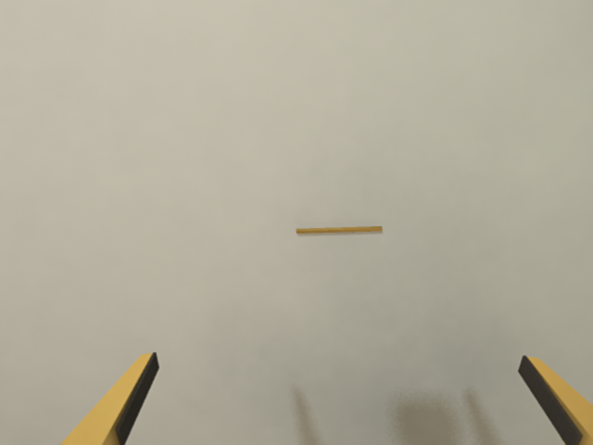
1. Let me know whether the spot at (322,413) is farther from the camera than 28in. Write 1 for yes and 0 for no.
0
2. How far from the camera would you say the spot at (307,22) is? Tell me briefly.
7.1in or so.
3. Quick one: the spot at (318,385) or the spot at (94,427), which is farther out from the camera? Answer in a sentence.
I think the spot at (318,385).
